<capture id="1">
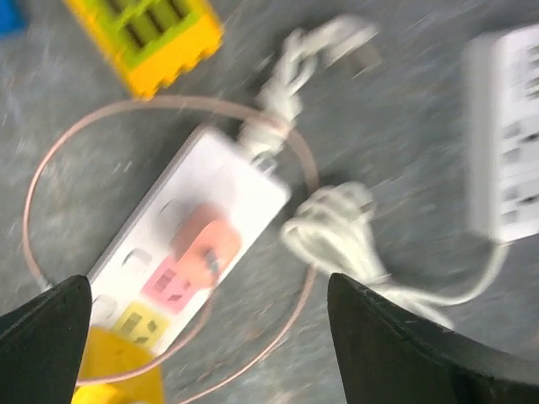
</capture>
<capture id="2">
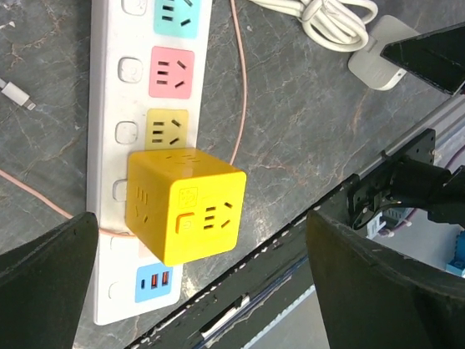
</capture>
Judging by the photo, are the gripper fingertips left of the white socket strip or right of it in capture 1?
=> left
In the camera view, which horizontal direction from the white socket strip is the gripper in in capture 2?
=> right
